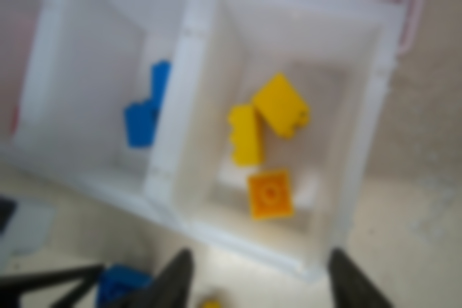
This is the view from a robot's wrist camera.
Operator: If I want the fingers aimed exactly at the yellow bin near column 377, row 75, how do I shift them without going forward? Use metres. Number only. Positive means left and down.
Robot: (-0.07, -0.07)
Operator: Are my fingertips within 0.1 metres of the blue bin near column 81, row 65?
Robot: no
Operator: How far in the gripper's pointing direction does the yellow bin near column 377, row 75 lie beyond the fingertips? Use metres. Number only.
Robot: 0.05
